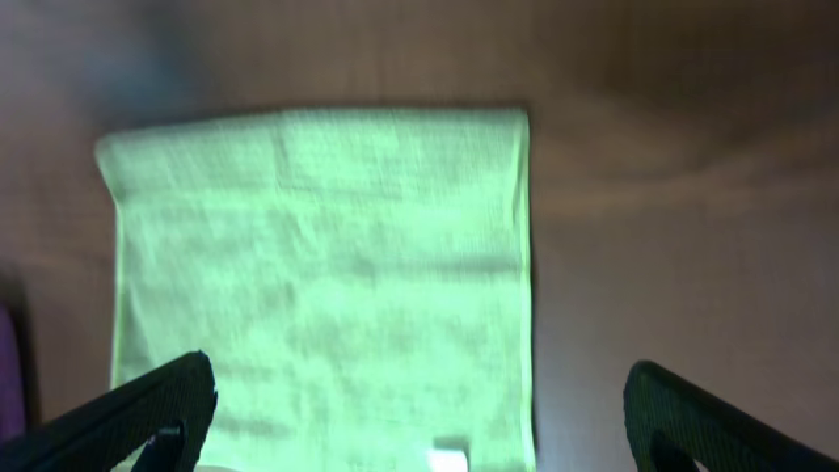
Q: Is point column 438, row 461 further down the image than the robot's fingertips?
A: yes
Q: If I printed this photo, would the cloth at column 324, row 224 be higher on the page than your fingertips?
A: yes
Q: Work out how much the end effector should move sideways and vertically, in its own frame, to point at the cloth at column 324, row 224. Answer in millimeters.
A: 60 to the left, 38 down
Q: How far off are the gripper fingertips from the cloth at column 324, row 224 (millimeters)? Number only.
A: 195
